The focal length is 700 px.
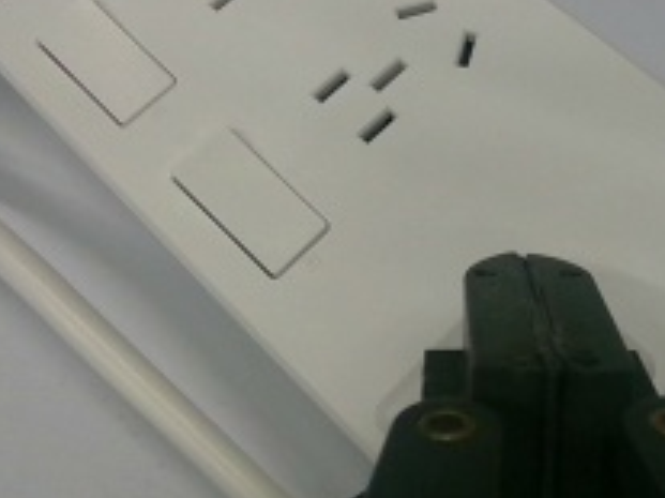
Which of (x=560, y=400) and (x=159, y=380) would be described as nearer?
(x=560, y=400)

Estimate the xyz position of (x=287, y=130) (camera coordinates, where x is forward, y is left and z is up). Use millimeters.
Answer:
(134, 8, 22)

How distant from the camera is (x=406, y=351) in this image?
114mm

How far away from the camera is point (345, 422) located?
0.368ft

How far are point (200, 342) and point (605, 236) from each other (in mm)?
84

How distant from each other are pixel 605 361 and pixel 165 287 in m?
0.105

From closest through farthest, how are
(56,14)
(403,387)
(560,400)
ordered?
(560,400) < (403,387) < (56,14)

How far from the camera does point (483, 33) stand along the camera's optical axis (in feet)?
0.435

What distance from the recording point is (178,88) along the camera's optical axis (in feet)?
0.466

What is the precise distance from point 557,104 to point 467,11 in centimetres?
2.7

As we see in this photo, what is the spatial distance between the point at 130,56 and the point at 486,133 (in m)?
0.072

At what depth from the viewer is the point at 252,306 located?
12.3 centimetres

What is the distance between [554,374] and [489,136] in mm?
62

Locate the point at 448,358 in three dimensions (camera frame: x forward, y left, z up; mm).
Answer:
(86, -15, -14)

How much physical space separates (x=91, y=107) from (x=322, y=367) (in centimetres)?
7.0

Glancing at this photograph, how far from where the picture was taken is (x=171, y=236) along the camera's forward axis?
13.1 cm

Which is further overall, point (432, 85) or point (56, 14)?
point (56, 14)

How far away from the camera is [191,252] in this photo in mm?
129

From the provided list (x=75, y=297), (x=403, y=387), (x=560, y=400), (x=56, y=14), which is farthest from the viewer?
(x=56, y=14)

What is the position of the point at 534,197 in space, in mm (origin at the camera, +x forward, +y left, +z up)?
(118, -35, 9)

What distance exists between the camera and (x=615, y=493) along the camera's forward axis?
69 mm

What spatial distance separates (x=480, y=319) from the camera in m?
0.082

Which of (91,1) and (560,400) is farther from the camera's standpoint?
(91,1)
